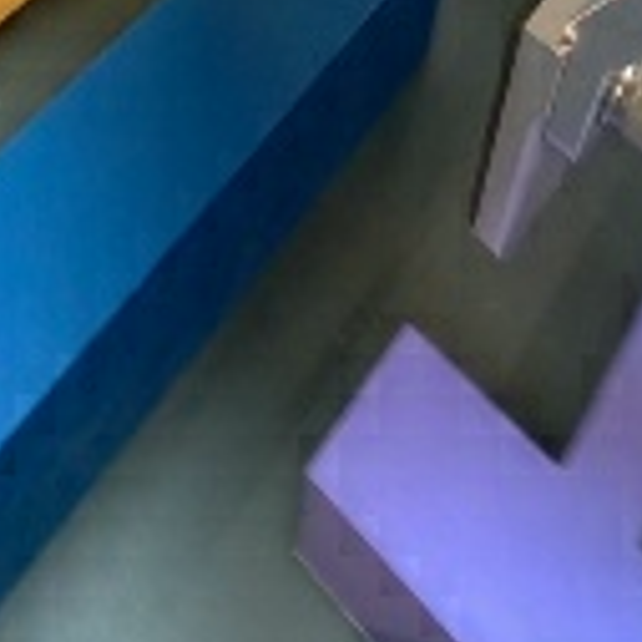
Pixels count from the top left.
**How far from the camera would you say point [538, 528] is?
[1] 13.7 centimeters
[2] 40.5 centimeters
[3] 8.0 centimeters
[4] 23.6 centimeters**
[1] 13.7 centimeters

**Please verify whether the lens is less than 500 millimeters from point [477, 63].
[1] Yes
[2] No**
[1] Yes

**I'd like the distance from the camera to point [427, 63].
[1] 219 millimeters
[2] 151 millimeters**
[1] 219 millimeters

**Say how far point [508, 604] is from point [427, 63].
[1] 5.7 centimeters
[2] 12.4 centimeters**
[2] 12.4 centimeters

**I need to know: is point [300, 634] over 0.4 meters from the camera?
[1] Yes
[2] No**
[2] No

